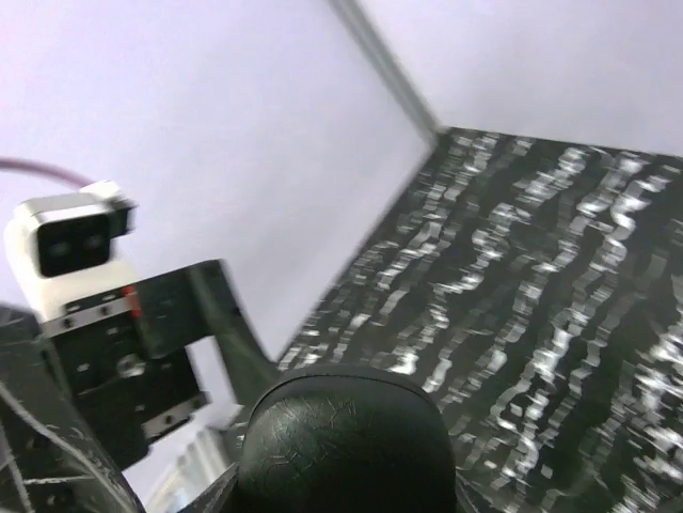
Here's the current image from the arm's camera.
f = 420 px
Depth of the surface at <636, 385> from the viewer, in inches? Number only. 15.8
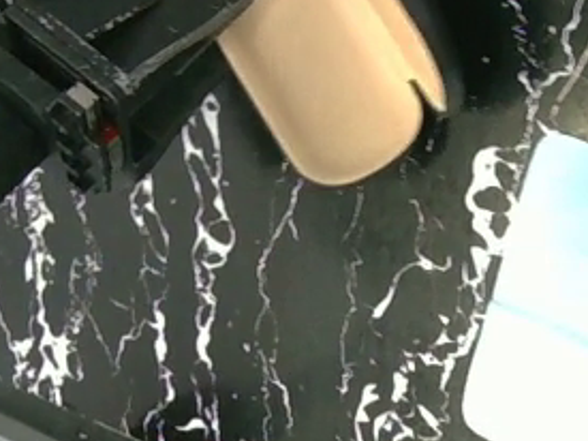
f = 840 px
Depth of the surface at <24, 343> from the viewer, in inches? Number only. 22.6
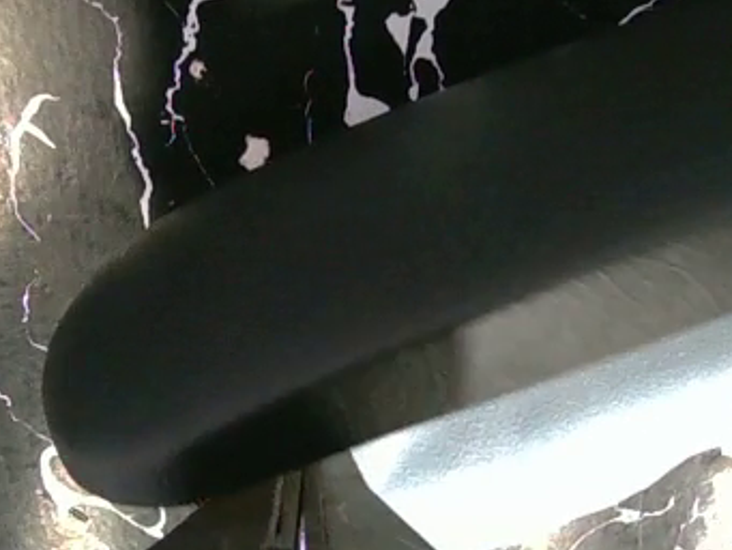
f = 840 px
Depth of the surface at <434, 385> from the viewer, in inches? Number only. 3.6
